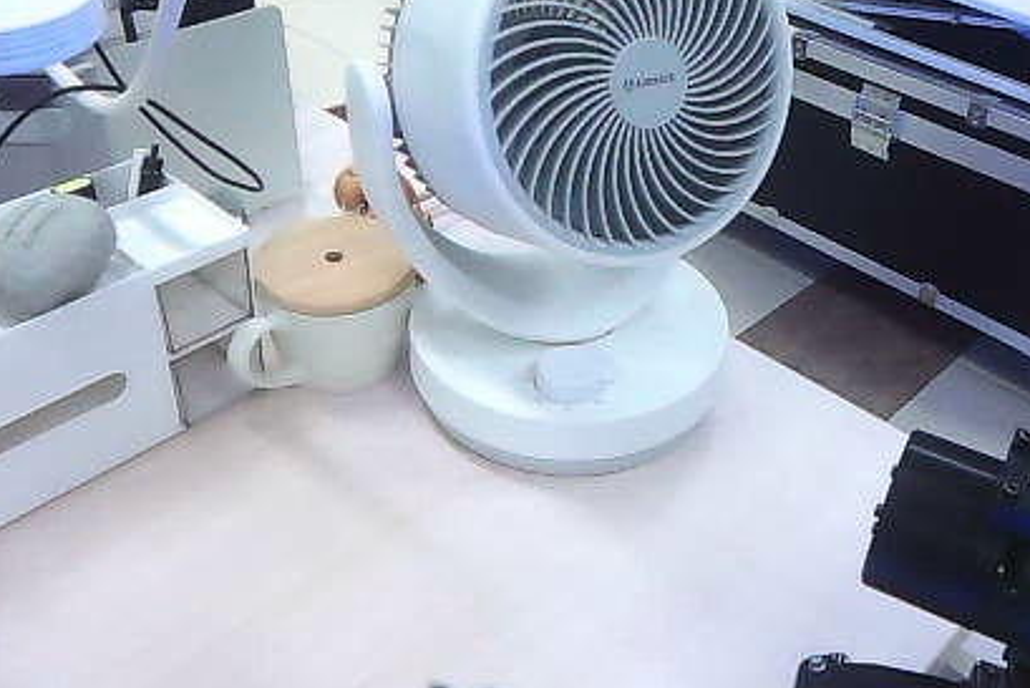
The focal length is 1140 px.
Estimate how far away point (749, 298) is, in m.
2.09
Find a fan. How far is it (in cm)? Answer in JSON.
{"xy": [590, 91], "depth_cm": 57.5}
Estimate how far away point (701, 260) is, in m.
2.19
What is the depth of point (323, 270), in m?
0.71
